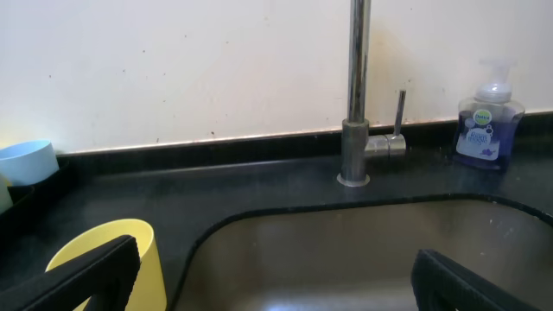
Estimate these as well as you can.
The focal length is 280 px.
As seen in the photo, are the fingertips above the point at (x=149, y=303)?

Yep

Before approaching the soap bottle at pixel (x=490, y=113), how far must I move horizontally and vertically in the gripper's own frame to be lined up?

Right: 30.3 centimetres, down: 5.8 centimetres

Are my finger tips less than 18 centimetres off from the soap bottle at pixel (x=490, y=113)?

Nope

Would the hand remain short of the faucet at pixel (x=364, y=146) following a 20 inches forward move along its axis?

Nope

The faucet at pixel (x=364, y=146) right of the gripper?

Yep

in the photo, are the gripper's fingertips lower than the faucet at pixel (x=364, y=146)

Yep

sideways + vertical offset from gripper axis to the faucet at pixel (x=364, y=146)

Right: 11.8 centimetres, down: 9.6 centimetres

